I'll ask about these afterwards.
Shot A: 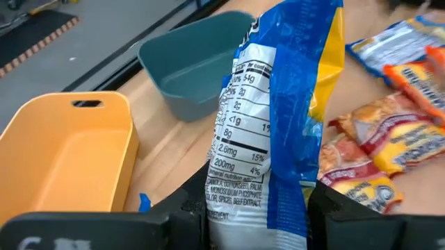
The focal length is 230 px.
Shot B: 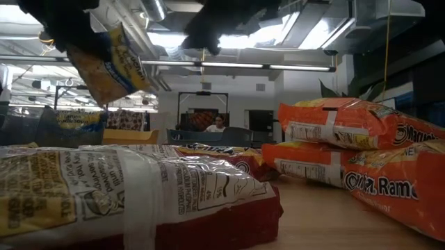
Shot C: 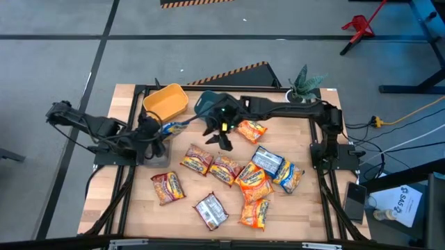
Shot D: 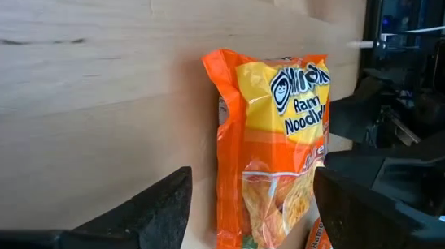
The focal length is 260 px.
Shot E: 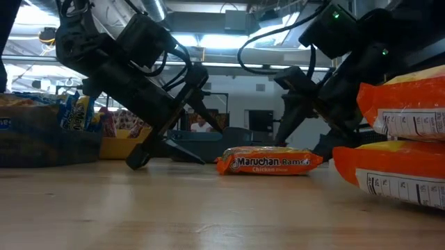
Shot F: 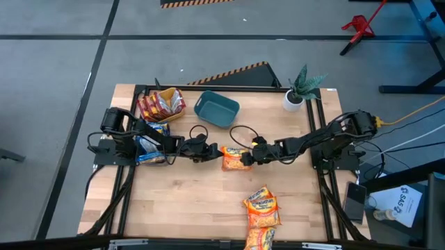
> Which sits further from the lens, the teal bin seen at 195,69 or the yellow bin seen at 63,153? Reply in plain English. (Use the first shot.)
Between the yellow bin seen at 63,153 and the teal bin seen at 195,69, the more distant from the lens is the teal bin.
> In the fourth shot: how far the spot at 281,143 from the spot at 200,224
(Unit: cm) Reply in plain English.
The distance from the spot at 281,143 to the spot at 200,224 is 5.7 cm.
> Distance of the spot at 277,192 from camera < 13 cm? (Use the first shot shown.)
Yep.
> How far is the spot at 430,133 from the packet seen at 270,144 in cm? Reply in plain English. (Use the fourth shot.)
The distance separating the spot at 430,133 and the packet seen at 270,144 is roughly 16.4 cm.
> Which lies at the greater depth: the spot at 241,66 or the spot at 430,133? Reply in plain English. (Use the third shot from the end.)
Looking at the spot at 241,66 and the spot at 430,133, the one further back is the spot at 430,133.
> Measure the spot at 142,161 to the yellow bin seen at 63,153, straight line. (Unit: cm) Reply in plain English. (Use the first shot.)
The Euclidean distance from the spot at 142,161 to the yellow bin seen at 63,153 measures 12.5 cm.
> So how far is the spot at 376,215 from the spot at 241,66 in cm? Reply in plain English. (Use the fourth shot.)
The segment joining the spot at 376,215 and the spot at 241,66 has a length of 7.6 cm.
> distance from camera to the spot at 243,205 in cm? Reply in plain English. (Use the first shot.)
By my estimate, the spot at 243,205 is 6.7 cm from the camera.
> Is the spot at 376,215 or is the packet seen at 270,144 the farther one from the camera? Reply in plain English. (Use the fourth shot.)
Of the spot at 376,215 and the packet seen at 270,144, the camera is farther from the packet seen at 270,144.
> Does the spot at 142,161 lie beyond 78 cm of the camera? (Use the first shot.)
Nope.
